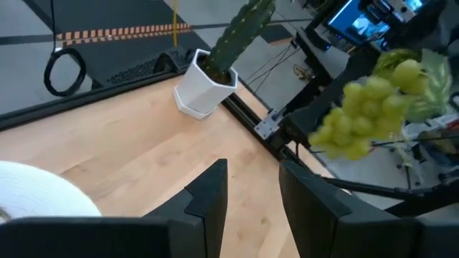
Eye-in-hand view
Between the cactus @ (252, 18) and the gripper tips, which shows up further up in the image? the cactus @ (252, 18)
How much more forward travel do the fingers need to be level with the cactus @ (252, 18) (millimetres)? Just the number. 424
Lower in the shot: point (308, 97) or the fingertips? the fingertips
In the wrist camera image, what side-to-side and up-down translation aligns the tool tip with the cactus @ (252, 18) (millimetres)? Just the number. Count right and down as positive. [+32, -110]
